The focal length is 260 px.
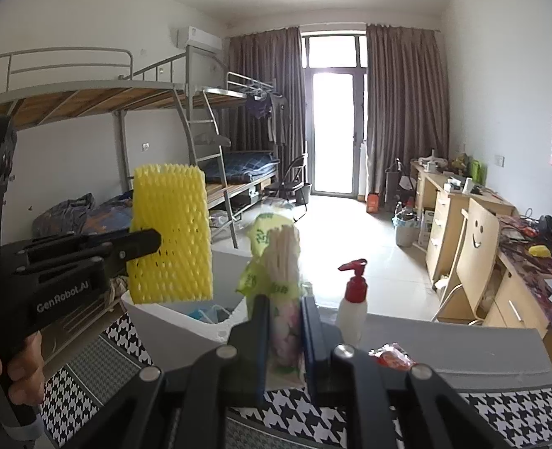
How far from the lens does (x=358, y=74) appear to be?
3.115 m

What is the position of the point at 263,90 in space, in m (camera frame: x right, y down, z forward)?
(-0.161, -1.692, 2.900)

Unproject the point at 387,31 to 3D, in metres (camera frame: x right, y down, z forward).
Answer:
(1.538, -2.767, 2.558)

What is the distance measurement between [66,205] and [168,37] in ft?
7.708

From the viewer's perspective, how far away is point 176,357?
27.5 cm

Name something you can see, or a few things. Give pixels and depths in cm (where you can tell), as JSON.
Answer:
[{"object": "red-and-clear wrapped packet", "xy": [392, 356]}, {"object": "tabletop", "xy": [470, 341], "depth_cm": 33.9}, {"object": "white foam box", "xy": [184, 320], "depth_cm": 24.3}]

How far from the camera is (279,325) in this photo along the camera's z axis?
4.06 inches

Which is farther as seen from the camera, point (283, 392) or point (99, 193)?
point (99, 193)

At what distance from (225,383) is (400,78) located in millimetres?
3829

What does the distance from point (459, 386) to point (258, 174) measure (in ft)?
10.299

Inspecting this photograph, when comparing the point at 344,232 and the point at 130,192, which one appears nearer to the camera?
the point at 130,192

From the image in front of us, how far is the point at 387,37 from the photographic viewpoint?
260.3 cm

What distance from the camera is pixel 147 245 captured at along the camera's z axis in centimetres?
16.5

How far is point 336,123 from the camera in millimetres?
3505

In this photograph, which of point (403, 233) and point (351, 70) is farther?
point (351, 70)

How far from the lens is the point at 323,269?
2.010 meters

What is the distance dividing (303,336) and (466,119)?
314.9 centimetres

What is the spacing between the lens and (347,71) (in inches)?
124.08
